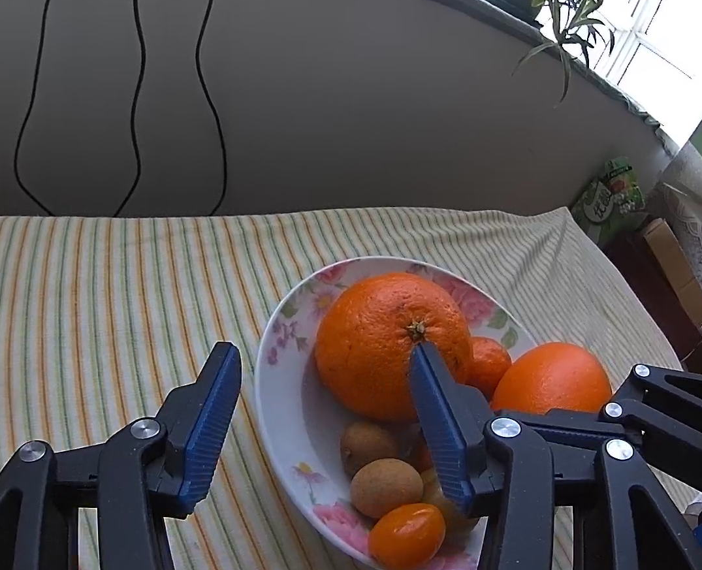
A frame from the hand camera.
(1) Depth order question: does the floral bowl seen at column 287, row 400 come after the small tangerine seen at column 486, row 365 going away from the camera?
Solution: No.
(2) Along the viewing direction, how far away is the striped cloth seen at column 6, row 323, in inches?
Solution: ~5.8 inches.
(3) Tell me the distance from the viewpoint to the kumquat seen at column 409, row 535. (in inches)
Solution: ~4.6 inches.
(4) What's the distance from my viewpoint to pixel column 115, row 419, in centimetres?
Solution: ~15.1 centimetres.
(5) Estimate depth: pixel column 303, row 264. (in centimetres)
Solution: ~25.7 centimetres.
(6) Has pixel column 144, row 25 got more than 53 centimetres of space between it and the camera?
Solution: No.
